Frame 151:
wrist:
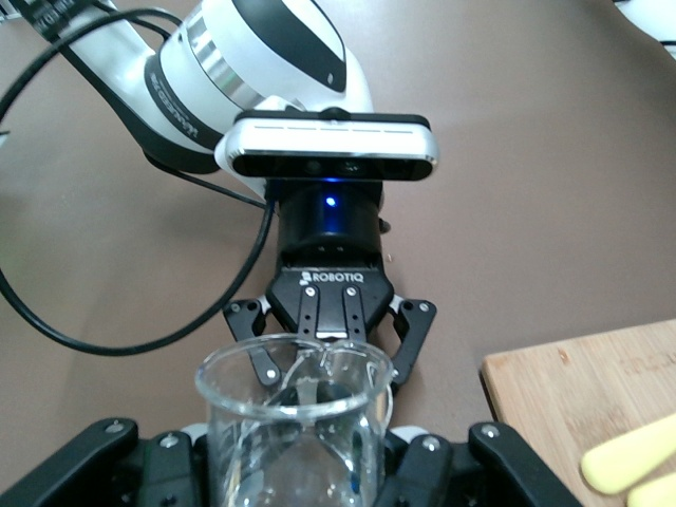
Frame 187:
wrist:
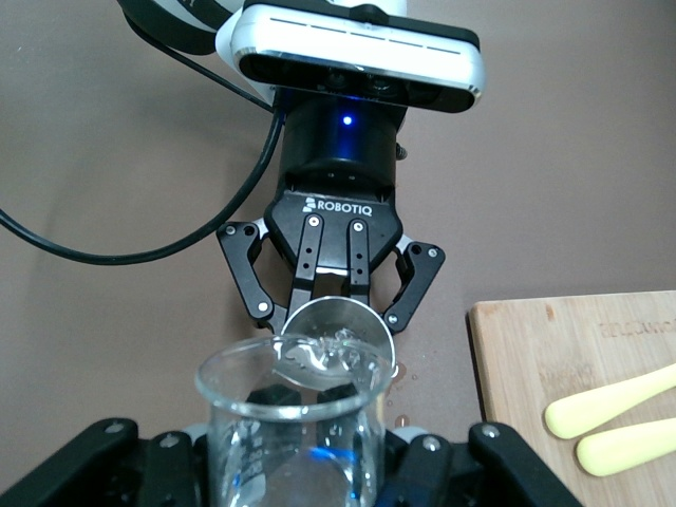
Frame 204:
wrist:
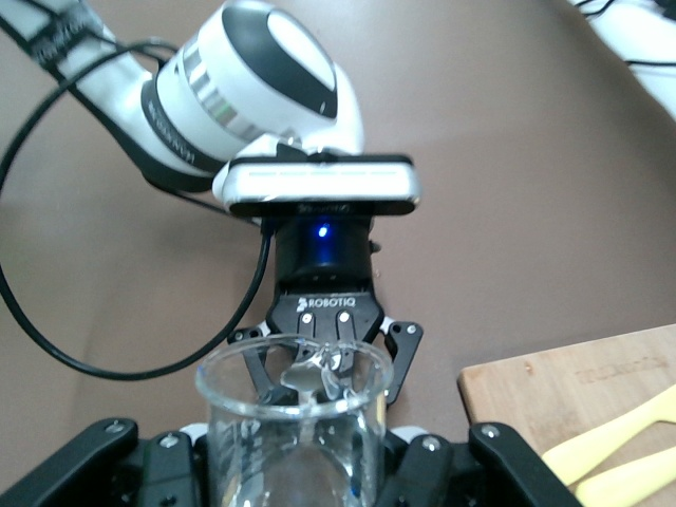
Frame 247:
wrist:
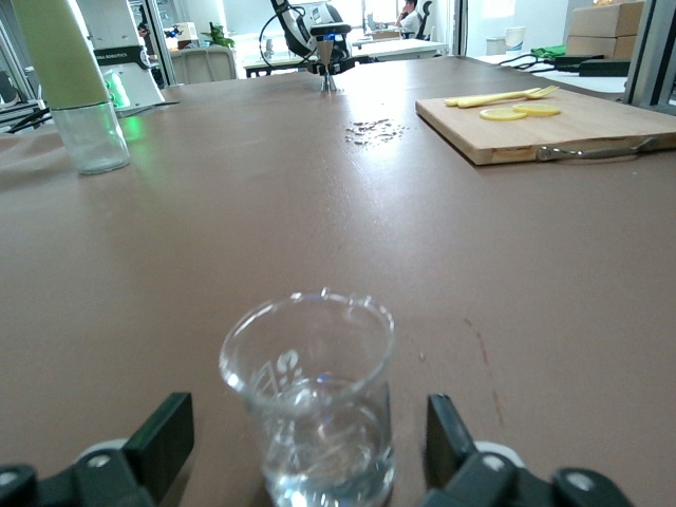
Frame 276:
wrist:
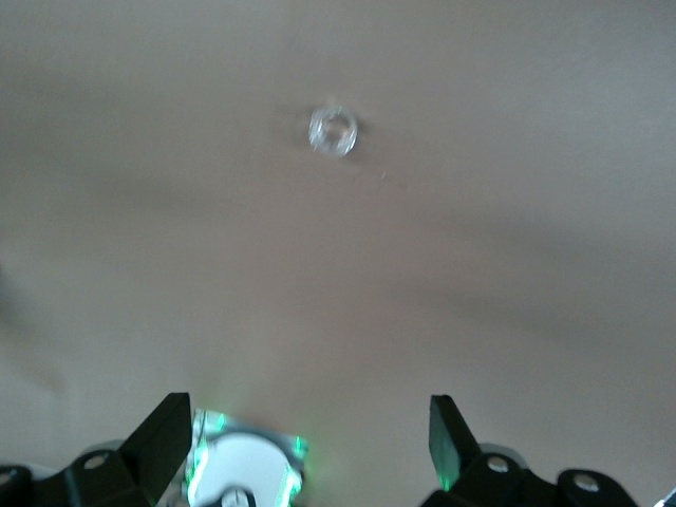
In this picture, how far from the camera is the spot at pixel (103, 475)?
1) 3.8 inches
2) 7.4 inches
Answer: 1
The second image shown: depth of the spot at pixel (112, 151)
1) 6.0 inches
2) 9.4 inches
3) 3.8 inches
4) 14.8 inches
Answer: 4
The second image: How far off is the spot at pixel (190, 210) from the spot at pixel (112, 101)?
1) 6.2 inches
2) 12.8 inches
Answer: 1
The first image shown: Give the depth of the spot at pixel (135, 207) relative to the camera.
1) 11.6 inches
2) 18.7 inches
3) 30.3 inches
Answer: 2
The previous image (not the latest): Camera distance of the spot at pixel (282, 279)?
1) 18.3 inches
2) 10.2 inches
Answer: 2
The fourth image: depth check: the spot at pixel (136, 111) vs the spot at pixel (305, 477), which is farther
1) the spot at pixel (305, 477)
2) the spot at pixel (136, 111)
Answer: 2
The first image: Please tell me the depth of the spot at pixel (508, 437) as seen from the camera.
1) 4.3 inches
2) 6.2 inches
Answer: 1
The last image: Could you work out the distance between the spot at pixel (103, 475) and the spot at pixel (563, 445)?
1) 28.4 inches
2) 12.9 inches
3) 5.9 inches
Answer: 1
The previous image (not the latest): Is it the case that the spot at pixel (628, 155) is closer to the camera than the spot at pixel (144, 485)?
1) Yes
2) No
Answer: 2
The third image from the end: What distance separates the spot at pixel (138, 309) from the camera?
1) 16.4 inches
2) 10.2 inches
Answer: 1
